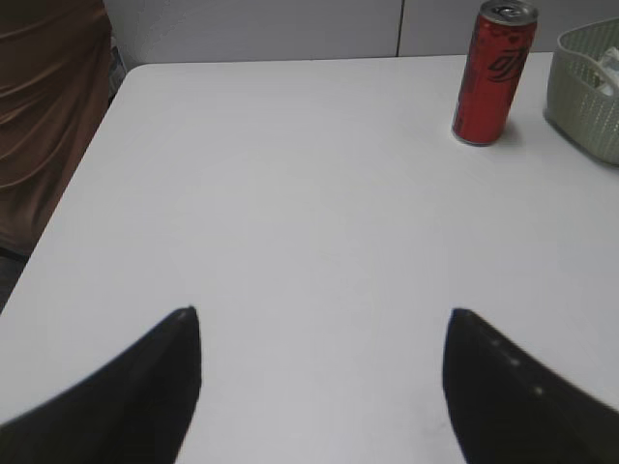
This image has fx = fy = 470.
Prompt: Align with the red drink can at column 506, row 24: left or right?
A) right
B) left
Response: A

Prompt: Please report the distance between the lens and the red drink can.
A) 434 mm
B) 215 mm
C) 306 mm
D) 152 mm
Response: A

Prompt: In the camera's picture, would you move the gripper up or down to point at the red drink can?
A) up
B) down
Response: A

